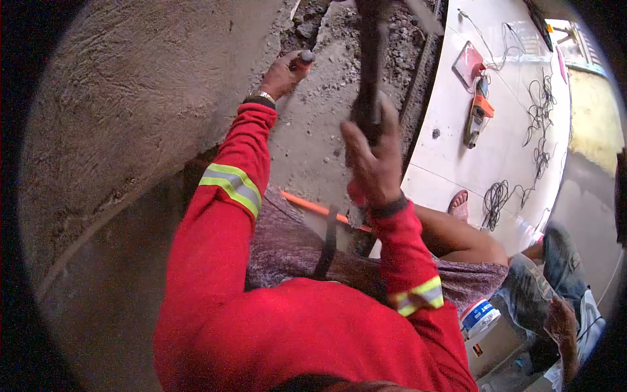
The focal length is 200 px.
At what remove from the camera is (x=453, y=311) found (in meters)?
0.234

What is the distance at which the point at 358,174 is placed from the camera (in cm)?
25.4

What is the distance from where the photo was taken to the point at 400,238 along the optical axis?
0.273m

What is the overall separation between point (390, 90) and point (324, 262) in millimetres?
570

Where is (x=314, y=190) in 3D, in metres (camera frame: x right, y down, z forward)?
(-0.033, -0.022, 0.664)

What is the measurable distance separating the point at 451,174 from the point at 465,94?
33.2 centimetres

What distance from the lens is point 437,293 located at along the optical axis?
10.17 inches

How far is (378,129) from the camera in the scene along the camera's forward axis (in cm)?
22.3

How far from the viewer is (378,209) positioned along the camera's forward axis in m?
0.269

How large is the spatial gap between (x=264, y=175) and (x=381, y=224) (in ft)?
0.744

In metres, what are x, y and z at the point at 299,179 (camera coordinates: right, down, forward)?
(-0.083, -0.056, 0.644)

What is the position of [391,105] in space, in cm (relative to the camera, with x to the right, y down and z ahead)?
(7.9, -10.9, 21.3)

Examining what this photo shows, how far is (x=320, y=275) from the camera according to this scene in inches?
15.37

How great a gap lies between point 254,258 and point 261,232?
0.063m

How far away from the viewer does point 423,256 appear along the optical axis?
27.8 cm

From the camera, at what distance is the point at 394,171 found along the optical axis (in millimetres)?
249

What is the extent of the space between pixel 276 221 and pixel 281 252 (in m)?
0.064
